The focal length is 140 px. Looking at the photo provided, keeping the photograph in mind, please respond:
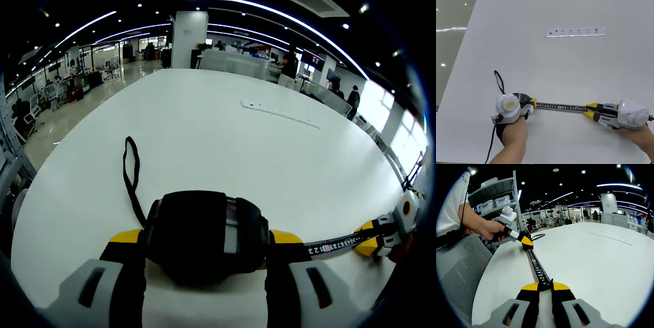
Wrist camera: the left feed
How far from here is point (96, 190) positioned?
0.145m

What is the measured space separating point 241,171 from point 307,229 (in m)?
0.125

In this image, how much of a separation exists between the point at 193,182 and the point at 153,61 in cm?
625.9

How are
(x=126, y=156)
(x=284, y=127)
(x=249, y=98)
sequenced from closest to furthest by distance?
1. (x=126, y=156)
2. (x=284, y=127)
3. (x=249, y=98)

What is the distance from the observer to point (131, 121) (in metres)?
0.261

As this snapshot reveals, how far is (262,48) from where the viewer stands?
157.09 inches

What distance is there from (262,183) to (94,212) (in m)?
0.224

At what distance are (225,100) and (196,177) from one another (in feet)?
0.977

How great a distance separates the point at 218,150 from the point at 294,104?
0.517 meters

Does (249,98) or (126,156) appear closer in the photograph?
(126,156)

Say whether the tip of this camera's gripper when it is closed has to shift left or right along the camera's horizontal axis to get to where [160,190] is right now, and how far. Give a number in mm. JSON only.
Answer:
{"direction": "left", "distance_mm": 65}

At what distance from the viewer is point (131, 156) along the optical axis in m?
0.195

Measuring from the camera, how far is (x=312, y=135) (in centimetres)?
33.1

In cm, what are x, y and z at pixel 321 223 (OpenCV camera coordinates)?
(15.7, 8.1, 14.9)

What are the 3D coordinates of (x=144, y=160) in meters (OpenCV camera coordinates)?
(-0.097, -0.010, 0.193)

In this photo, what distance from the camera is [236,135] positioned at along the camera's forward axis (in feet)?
0.860

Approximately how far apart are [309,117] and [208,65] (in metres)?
0.749

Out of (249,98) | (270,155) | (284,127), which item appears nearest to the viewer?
(270,155)

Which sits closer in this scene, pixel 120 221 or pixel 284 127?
pixel 120 221

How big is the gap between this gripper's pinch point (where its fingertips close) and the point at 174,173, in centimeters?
9.9

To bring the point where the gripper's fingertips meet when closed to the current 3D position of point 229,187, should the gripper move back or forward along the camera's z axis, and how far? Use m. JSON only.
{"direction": "forward", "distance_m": 0.064}

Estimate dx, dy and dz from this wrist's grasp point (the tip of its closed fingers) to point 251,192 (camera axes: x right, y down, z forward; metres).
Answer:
(0.048, -0.027, 0.063)

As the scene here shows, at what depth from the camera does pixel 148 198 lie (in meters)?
0.153

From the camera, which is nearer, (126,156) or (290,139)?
(126,156)

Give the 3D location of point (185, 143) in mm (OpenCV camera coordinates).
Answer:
(-43, -38, 229)

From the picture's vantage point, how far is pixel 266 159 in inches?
8.88

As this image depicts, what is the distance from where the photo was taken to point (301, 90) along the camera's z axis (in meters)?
2.339
